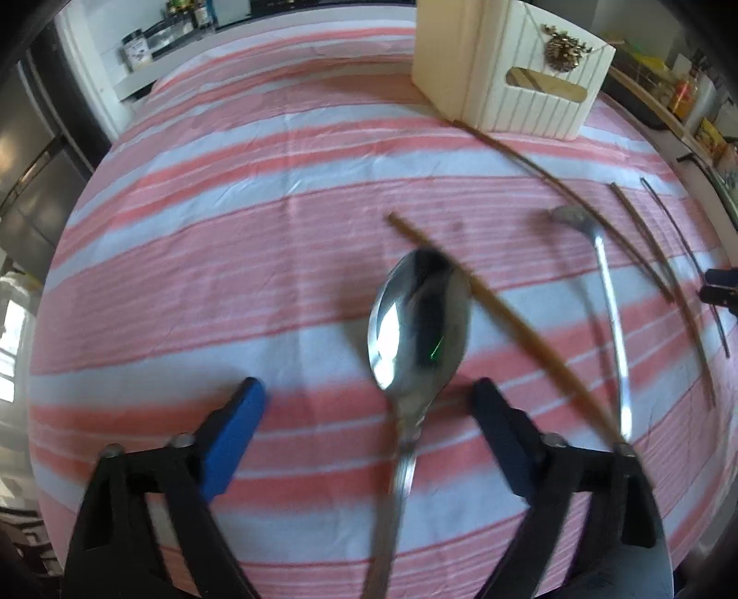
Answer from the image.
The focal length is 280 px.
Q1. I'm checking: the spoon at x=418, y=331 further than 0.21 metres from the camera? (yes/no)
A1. no

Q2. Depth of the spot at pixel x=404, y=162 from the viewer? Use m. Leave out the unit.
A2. 0.168

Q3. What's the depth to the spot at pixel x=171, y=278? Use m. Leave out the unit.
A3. 0.138

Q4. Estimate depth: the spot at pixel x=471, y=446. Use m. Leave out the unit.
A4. 0.103

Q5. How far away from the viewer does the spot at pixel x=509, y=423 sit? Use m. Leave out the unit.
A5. 0.077

